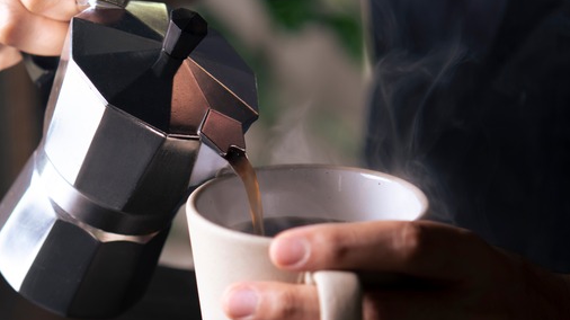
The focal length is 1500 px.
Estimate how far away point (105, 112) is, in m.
0.602
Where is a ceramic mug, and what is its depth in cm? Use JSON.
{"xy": [254, 264], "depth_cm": 55.4}
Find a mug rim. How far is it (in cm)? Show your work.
Location: (296, 166)
Opposite edges: (188, 200), (422, 190)
Apparent size = sqrt((422 - 188)^2 + (200 - 190)^2) = 234 px
Actual size: about 9.3 cm
Depth = focal length * actual size / apparent size = 1500 * 9.3 / 234 = 59.6 cm
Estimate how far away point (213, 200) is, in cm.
59.9
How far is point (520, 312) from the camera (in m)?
0.595
